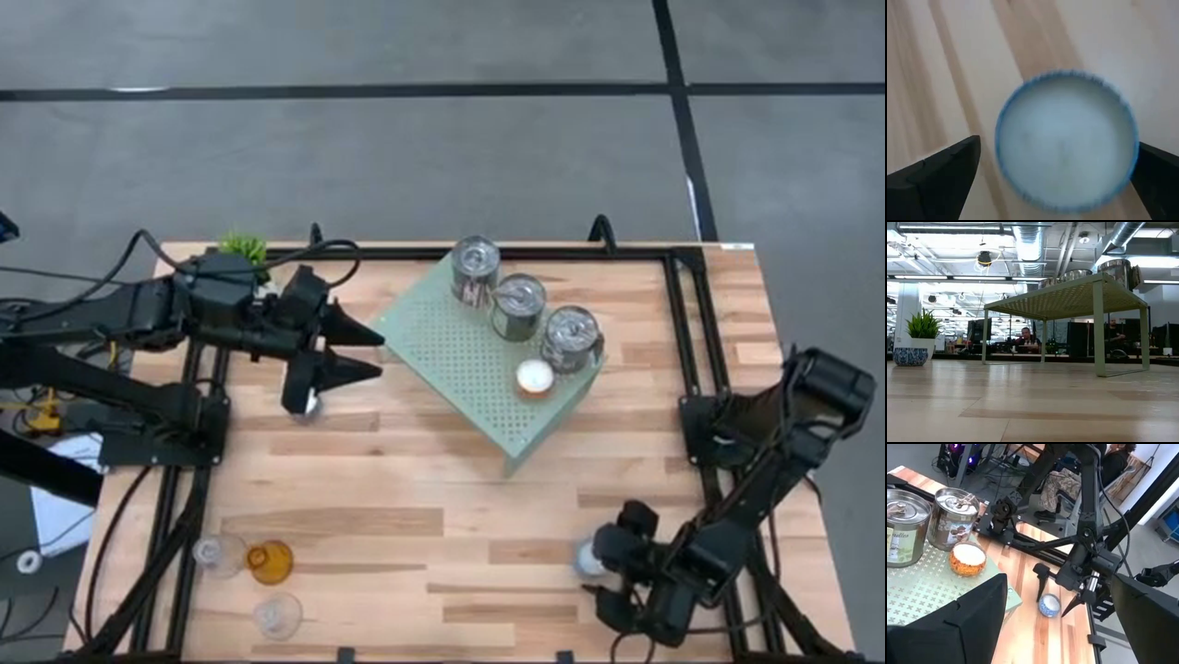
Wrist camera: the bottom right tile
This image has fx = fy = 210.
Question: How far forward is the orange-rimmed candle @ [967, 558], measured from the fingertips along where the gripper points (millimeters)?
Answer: 245 mm.

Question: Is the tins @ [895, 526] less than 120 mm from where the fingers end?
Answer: No.

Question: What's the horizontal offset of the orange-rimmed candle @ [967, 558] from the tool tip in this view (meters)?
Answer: 0.140 m left.

